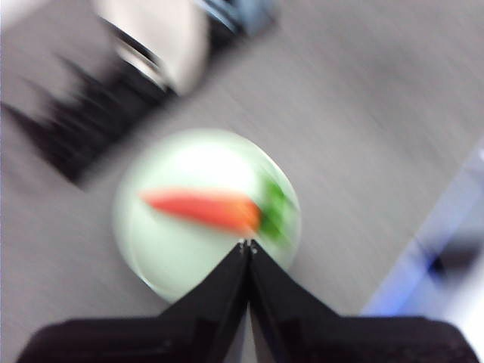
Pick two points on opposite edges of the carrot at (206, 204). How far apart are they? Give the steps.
Physical size ≈ 13.6 cm
Edges: (156, 189), (260, 220)
Apparent size = √((260 − 156)² + (220 − 189)²) = 109 px
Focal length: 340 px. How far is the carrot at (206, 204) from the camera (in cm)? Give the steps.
Depth = focal length × physical size / apparent size = 340 × 13.6 / 109 = 42.4 cm
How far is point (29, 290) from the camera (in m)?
0.397
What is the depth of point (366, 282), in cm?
35.6
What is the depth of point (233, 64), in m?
0.536
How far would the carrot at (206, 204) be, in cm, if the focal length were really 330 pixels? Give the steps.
Depth = focal length × physical size / apparent size = 330 × 13.6 / 109 = 41.2 cm
